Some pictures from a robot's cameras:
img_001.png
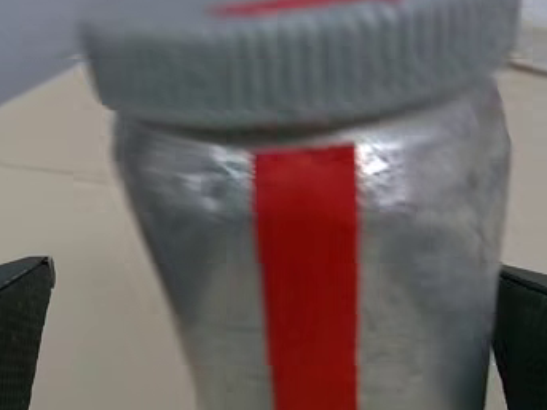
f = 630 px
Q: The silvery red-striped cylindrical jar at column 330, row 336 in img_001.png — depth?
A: I'd say 6.7 centimeters.
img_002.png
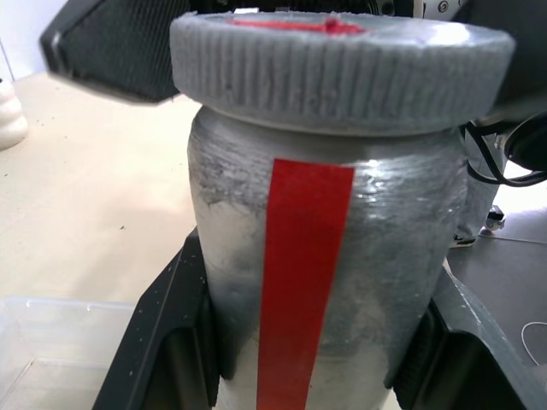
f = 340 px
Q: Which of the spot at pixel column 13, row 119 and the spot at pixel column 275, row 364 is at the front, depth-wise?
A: Pretty sure it's the spot at pixel column 275, row 364.
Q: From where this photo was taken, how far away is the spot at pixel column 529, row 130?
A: 26.8 centimeters, roughly.
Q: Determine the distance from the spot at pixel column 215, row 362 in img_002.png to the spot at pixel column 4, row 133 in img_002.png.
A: About 50.7 centimeters.
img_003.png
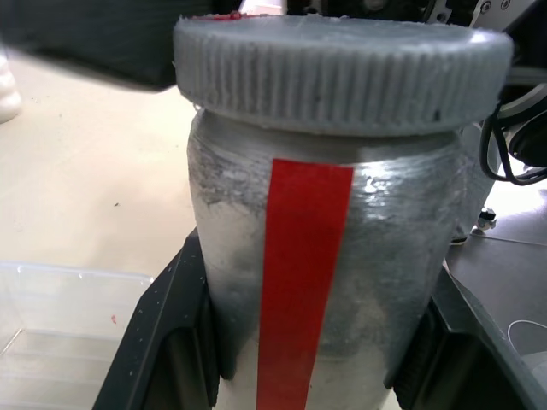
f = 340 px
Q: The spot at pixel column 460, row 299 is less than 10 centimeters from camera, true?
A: yes
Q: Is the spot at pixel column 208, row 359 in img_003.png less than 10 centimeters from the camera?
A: yes
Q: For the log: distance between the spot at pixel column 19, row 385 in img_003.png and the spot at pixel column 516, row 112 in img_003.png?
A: 36.1 centimeters or so.
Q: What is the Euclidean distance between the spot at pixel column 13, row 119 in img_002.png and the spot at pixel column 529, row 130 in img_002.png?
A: I'd say 57.3 centimeters.
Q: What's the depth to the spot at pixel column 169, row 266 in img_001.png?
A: The depth is 7.2 centimeters.
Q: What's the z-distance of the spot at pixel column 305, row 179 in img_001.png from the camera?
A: That's 6.1 centimeters.
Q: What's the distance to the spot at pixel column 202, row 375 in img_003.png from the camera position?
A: I'd estimate 6.3 centimeters.
